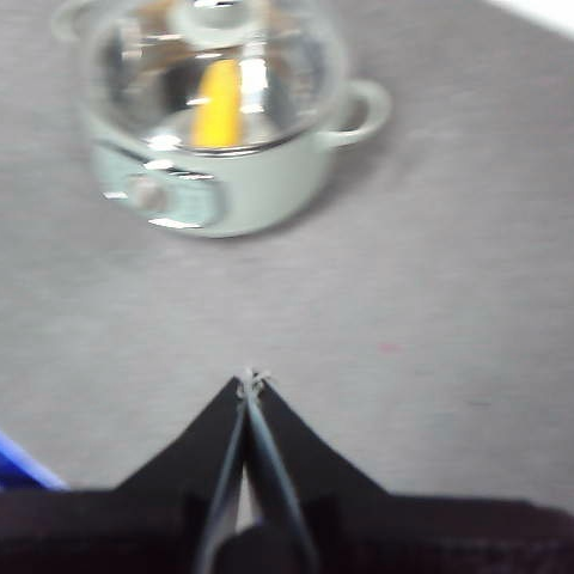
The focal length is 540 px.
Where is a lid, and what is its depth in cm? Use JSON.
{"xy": [212, 77], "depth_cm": 54.7}
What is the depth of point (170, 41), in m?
0.534
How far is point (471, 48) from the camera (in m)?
0.690
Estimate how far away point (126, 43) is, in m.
0.512
